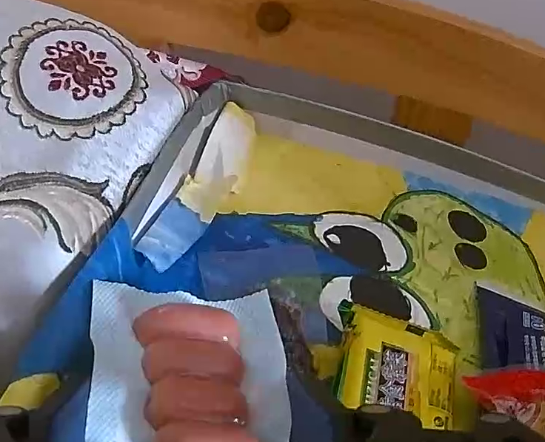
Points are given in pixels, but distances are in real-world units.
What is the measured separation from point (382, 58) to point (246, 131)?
9.0cm

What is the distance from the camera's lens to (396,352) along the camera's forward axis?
212 millimetres

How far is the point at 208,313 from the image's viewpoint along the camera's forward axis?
0.16m

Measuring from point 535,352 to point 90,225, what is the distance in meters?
0.21

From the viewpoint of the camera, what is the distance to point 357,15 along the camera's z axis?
294 millimetres

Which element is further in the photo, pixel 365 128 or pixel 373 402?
pixel 365 128

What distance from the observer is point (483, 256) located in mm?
297

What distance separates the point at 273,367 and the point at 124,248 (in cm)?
8.4

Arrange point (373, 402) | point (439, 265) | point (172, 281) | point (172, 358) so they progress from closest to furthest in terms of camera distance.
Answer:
point (172, 358)
point (373, 402)
point (172, 281)
point (439, 265)

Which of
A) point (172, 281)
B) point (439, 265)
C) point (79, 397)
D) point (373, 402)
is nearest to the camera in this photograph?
point (79, 397)

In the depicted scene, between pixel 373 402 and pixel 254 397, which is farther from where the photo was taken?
pixel 373 402

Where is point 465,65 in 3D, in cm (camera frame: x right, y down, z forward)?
(11.6, -9.2, 30.2)

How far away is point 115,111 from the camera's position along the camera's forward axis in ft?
0.74

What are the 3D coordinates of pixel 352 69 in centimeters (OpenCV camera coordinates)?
(4.8, -8.8, 30.9)

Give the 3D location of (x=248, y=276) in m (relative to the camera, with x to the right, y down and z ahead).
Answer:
(-0.011, 0.025, 0.245)

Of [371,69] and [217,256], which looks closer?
[217,256]

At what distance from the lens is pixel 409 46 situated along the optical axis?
0.30 m

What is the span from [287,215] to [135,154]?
90 mm

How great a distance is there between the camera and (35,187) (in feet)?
0.62

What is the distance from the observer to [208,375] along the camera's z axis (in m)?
0.15

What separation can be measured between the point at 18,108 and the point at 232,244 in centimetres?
11.6

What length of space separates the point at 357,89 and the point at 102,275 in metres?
0.19

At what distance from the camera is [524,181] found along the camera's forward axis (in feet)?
1.06
